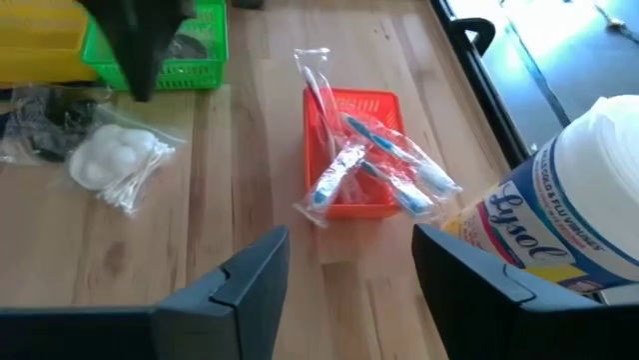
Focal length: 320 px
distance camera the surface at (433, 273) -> The depth is 9cm.
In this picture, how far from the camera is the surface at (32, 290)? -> It's 28cm away.
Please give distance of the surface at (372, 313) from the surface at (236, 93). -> Roughly 31cm.
